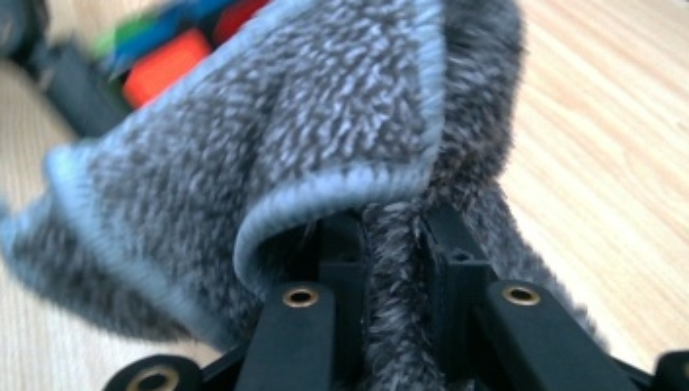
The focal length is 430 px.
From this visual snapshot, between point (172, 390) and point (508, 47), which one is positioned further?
point (508, 47)

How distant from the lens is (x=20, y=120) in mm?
226

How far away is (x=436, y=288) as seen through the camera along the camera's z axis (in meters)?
0.078

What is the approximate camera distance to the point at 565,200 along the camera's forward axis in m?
0.229

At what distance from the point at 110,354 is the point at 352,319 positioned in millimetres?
128

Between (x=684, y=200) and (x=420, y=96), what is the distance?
0.797ft

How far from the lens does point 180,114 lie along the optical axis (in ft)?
0.317

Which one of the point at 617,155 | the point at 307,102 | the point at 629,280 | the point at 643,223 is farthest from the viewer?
the point at 617,155

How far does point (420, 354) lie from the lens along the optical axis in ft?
0.259

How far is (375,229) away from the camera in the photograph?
0.087 m

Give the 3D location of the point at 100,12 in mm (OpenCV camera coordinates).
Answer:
(-169, -126, 294)

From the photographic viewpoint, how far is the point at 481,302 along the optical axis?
74mm

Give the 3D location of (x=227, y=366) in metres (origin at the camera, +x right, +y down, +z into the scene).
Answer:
(-0.018, 0.027, 0.067)

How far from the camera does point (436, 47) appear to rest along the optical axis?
0.259ft

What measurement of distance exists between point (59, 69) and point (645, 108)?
1.103 feet

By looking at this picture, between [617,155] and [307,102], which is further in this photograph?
[617,155]

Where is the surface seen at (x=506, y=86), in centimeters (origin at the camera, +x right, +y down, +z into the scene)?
(3.5, -2.4, 9.1)

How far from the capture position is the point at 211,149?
0.096m

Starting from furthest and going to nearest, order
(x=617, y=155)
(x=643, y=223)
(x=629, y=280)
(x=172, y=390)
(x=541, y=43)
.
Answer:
(x=541, y=43)
(x=617, y=155)
(x=643, y=223)
(x=629, y=280)
(x=172, y=390)

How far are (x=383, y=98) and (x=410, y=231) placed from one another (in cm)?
2.8

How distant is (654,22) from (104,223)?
46.3 cm

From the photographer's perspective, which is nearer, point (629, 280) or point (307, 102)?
point (307, 102)

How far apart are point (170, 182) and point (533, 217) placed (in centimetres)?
18.6
